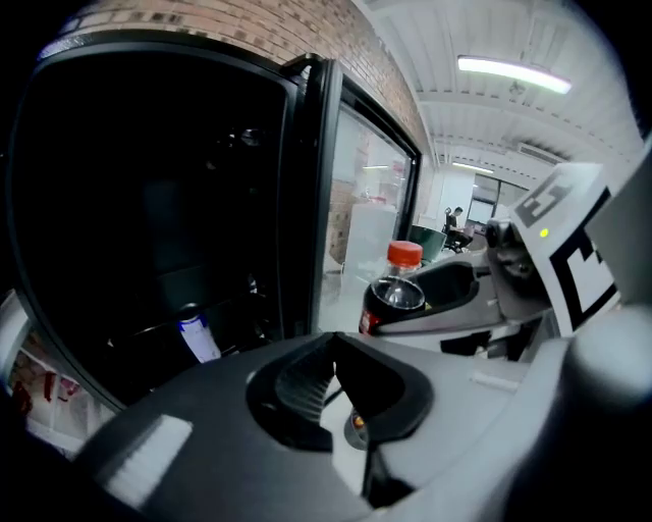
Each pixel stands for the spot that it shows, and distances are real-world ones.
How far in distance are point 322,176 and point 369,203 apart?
17.5cm

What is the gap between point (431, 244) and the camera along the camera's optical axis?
5.805 feet

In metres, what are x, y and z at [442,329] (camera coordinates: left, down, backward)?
(-0.071, 0.044, -0.079)

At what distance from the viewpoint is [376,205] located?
33.0 centimetres

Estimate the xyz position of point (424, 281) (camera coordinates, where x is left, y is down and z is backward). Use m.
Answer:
(-0.105, 0.024, -0.154)

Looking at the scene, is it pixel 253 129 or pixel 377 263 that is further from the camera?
pixel 377 263

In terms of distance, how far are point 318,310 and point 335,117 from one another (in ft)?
0.87

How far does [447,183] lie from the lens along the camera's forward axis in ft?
11.55

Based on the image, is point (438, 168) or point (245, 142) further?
point (438, 168)

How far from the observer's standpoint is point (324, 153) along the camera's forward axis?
152 millimetres

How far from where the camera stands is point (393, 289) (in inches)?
4.88

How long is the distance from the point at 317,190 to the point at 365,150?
0.15 metres

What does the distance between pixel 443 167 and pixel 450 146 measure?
1063mm

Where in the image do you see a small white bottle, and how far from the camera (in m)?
[197,335], 0.211 m

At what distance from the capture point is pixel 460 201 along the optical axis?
3.40 metres

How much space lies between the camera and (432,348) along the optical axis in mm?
88

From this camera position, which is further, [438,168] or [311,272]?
[438,168]

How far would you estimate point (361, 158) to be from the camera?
23.8 centimetres
